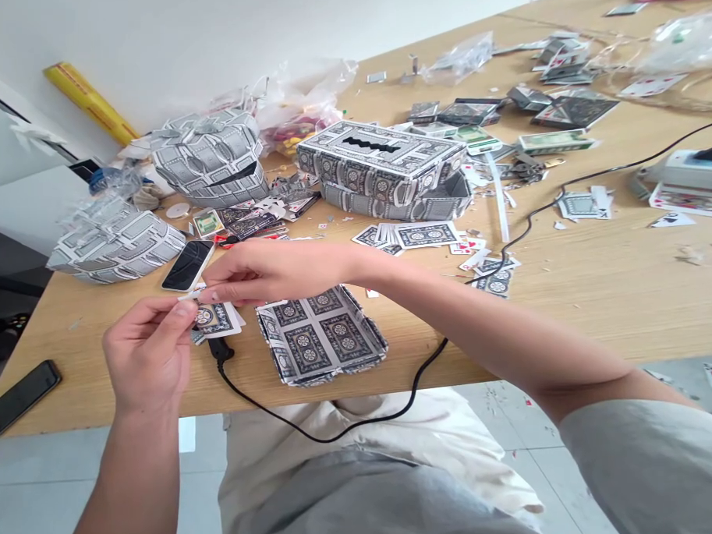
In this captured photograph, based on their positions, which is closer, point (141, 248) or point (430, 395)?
point (141, 248)

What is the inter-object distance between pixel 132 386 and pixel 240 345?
0.187 metres

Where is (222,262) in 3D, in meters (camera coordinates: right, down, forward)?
(-0.105, -0.004, 0.175)

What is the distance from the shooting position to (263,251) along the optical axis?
17.4 centimetres

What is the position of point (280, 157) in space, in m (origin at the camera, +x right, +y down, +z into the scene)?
(-0.192, -0.376, 0.596)

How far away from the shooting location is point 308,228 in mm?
467

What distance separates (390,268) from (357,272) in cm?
2.5

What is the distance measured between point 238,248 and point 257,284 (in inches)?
1.59

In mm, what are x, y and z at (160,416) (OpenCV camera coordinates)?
(-171, 180, 182)

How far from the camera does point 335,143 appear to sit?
0.414 metres

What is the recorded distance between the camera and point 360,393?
0.320 m

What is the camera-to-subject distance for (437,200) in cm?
41.4

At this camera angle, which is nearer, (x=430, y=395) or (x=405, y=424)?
(x=405, y=424)

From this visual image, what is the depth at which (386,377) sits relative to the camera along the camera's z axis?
1.079 ft

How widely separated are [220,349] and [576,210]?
58.6cm

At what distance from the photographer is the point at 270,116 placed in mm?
579

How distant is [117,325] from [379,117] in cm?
81.1

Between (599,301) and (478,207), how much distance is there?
223 millimetres

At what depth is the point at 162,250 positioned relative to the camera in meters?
0.407

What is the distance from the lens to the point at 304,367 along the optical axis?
32.7cm
